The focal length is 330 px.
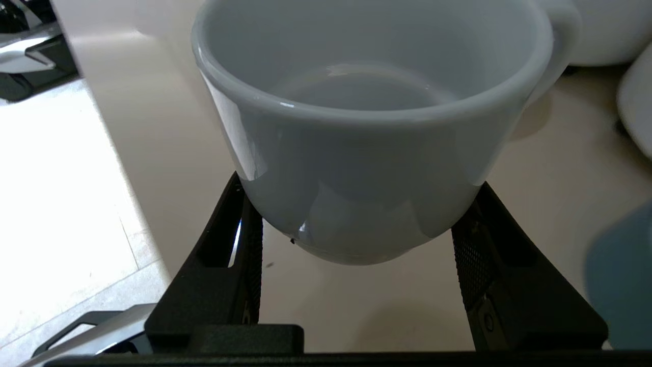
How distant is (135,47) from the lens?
1.300 ft

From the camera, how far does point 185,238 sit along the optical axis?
236 mm

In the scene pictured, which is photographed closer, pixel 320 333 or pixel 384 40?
pixel 384 40

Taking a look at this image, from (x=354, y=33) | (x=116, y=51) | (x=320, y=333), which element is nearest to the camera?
(x=354, y=33)

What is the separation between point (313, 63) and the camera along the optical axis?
114mm

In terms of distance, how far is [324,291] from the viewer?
210mm

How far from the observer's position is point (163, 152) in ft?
0.95

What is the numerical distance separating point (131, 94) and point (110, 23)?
0.17m

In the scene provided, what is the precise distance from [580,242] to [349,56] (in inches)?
8.41

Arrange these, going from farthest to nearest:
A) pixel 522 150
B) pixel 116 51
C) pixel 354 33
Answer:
pixel 116 51 > pixel 522 150 > pixel 354 33

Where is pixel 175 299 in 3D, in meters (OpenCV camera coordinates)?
(-0.032, 0.024, 0.068)

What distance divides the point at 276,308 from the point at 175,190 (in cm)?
12.8

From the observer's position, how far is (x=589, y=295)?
0.653 ft

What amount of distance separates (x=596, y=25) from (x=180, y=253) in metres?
0.37

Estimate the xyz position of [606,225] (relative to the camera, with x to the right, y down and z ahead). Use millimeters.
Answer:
(194, 30, 228)

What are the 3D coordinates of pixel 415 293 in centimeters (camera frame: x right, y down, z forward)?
(5.5, 6.9, 20.7)

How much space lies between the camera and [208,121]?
12.27 inches

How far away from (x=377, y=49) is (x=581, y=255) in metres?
0.21

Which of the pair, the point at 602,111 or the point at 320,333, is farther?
the point at 602,111

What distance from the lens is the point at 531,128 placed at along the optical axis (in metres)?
0.29

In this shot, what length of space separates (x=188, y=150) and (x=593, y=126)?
0.35 meters

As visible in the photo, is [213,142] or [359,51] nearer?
[359,51]

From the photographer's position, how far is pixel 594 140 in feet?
0.91
